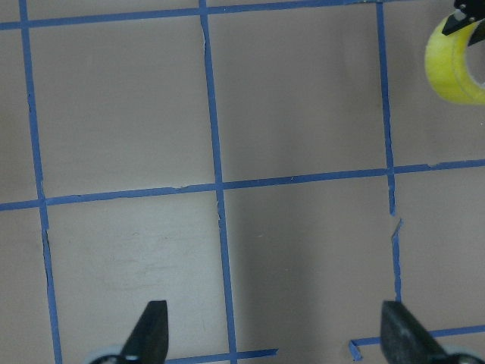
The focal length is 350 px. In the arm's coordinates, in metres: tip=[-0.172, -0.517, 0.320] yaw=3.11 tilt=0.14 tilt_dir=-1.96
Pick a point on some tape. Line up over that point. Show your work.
Tape: pixel (450, 79)
Where the gripper would land: (244, 228)
Offset right in the image ≈ 0.219 m
Offset up in the image ≈ 0.167 m
Image right, in the arm's axes = (cos(yaw), sin(yaw)) = (cos(3.11), sin(3.11)) = (-1.000, 0.032)
Image up, in the arm's axes = (-sin(yaw), cos(yaw)) = (-0.032, -1.000)
Move = offset right · image right + offset up · image up = 0.219 · (-1.000, 0.032) + 0.167 · (-0.032, -1.000) = (-0.224, -0.160) m
Target = tip + move = (-0.172, -0.517) + (-0.224, -0.160) = (-0.396, -0.677) m
Distance to move = √((-0.224)² + (-0.160)²) = 0.275 m
Already lined up (within 0.02 m)? 0.275 ≥ 0.02, so no
